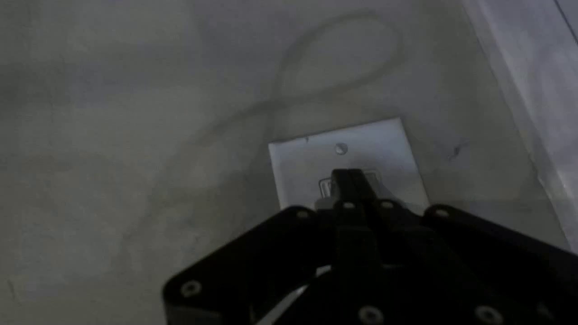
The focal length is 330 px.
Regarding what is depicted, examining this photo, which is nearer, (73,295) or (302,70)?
(73,295)

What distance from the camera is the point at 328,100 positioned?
20.2cm

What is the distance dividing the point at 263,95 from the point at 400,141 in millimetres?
86

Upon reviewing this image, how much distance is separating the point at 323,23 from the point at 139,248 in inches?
6.92

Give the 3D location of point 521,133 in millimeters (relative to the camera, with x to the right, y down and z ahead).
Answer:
(136, -18, 196)

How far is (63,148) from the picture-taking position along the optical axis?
19.2 centimetres

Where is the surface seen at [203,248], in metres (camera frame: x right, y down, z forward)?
(-0.046, 0.045, 0.176)

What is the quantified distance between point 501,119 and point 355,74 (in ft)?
0.301

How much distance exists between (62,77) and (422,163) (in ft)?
0.732

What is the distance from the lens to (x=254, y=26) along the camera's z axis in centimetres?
21.6

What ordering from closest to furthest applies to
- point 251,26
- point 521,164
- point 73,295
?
point 73,295
point 521,164
point 251,26

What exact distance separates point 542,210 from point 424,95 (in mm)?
90

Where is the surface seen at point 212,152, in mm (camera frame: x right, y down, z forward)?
(-45, -7, 191)

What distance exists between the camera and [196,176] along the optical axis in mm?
187

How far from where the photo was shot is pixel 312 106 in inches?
7.90

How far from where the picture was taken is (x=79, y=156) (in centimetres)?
19.1

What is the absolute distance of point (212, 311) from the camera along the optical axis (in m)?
0.085

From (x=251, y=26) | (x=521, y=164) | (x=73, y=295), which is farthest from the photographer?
(x=251, y=26)

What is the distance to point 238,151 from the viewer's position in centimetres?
19.2

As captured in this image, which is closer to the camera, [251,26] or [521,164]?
[521,164]

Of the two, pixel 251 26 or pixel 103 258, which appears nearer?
pixel 103 258

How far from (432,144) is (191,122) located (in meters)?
0.143

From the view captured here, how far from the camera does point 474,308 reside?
71 millimetres
